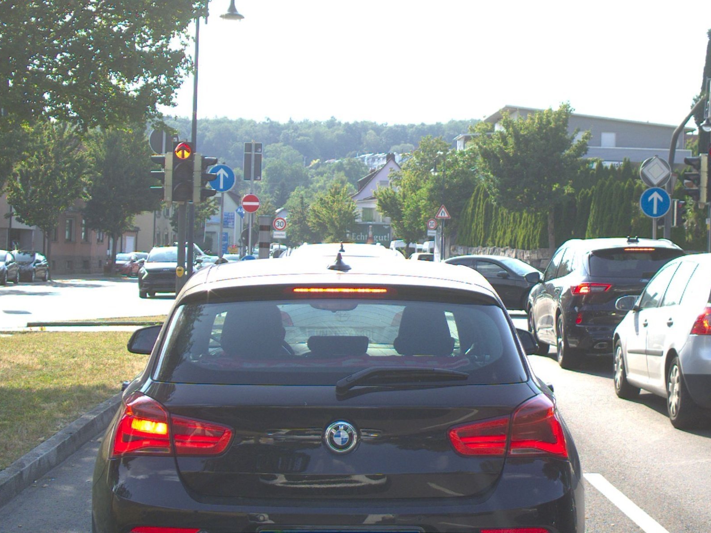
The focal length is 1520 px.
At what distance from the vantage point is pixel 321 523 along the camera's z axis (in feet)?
15.7

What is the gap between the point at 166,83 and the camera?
56.2 ft

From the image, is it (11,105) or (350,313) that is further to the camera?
(11,105)

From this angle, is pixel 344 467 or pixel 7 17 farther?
pixel 7 17

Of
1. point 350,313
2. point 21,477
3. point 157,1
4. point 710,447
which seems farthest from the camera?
point 157,1

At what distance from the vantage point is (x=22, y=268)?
66.1 meters

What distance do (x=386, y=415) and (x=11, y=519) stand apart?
13.5 ft

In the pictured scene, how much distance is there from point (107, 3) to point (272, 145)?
33551mm

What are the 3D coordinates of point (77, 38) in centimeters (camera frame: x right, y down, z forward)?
(-307, -250, 1677)

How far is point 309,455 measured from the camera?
15.9 feet

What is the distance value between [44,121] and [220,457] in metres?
11.8

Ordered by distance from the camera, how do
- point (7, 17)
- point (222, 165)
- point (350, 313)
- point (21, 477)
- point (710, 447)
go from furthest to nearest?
point (222, 165)
point (7, 17)
point (710, 447)
point (21, 477)
point (350, 313)

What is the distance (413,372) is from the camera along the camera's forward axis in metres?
5.45

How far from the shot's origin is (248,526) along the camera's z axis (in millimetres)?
4749

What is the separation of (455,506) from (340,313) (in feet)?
2.48

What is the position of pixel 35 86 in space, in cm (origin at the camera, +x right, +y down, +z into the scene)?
(-343, -192, 1630)

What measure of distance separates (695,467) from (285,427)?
6270 millimetres

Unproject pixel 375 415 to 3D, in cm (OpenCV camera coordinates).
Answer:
(6, 48, 490)

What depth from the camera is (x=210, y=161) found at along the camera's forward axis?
1136 inches

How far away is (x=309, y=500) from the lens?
16.0 ft

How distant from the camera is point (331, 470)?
4.87m

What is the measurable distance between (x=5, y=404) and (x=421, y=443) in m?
8.69
